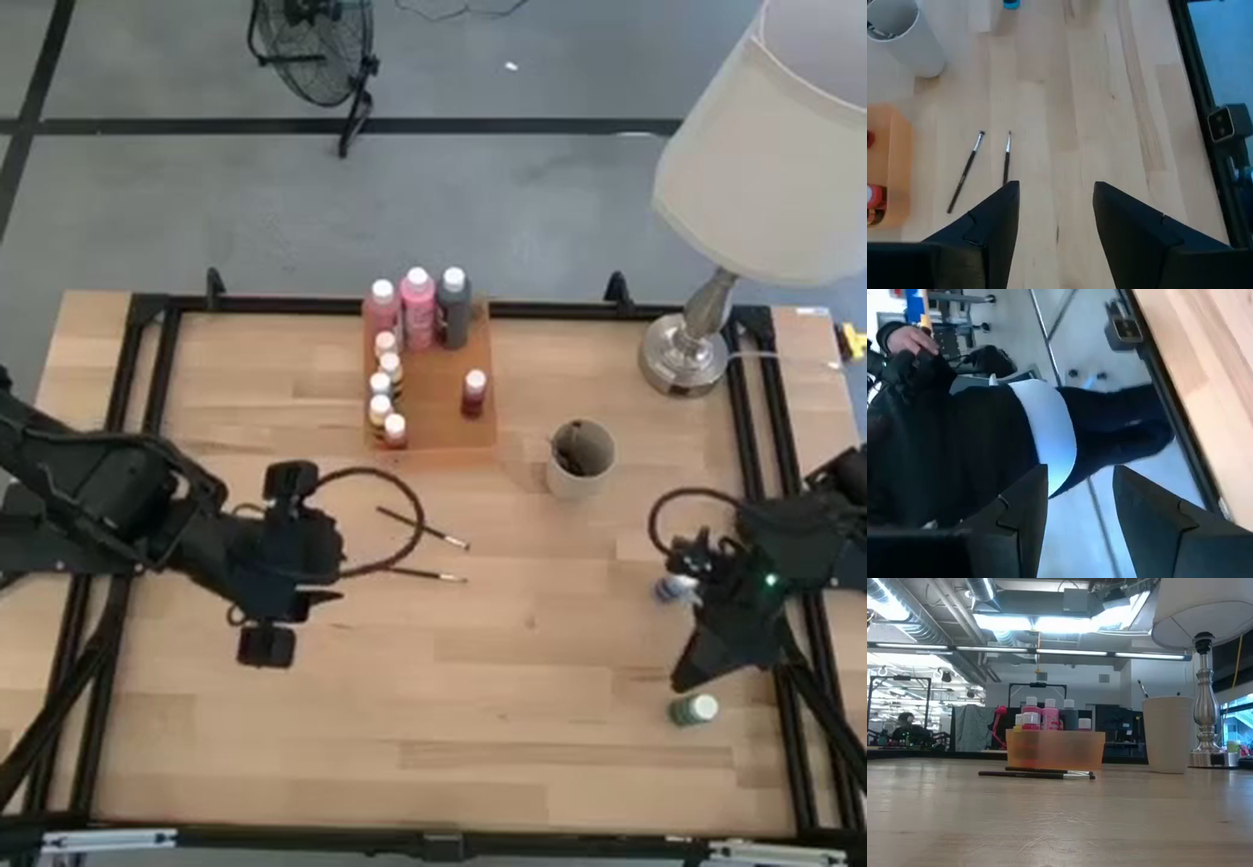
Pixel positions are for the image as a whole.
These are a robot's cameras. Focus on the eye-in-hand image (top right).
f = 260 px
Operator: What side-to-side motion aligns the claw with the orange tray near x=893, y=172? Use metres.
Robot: Left by 0.207 m.
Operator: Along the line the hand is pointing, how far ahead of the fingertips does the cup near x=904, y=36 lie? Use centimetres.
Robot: 28.4 cm.
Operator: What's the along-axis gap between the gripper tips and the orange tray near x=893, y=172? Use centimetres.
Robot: 23.5 cm.
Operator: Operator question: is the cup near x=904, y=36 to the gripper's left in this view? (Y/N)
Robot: Y.
